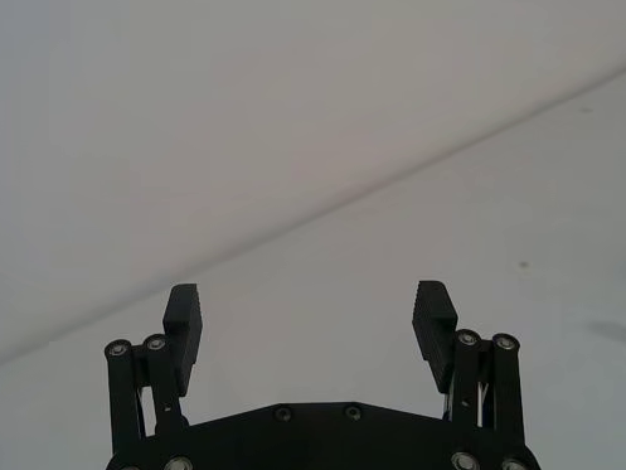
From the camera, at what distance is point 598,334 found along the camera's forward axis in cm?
29.7

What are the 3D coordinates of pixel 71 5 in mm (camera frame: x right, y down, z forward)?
(-136, -129, 272)

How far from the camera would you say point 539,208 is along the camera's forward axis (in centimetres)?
41.2

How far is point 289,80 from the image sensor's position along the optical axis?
368 mm

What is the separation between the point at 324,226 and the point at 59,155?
21.7cm

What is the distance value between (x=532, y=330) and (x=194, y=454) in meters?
0.261

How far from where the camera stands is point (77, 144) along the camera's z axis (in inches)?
12.38

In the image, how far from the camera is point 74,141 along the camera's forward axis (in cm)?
31.3

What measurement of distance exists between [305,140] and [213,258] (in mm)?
125

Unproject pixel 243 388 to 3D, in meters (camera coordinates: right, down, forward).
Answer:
(-0.044, 0.098, 0.312)

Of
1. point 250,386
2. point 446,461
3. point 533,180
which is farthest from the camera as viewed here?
point 533,180

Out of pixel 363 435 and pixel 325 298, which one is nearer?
pixel 363 435

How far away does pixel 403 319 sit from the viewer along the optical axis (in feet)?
1.104

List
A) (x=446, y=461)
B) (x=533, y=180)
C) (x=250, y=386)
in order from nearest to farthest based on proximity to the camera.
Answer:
(x=446, y=461), (x=250, y=386), (x=533, y=180)

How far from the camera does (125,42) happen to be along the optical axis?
0.971 feet

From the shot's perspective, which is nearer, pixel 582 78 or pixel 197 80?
pixel 197 80

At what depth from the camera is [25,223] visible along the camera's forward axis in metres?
0.326

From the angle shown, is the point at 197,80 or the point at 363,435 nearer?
the point at 363,435

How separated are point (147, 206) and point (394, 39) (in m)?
0.238

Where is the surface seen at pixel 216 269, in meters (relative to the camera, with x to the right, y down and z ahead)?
(-0.082, 0.029, 0.416)

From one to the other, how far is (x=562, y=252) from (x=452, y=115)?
0.187 meters

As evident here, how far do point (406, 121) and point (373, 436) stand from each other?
1.282 feet

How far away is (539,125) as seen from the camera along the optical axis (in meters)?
0.529
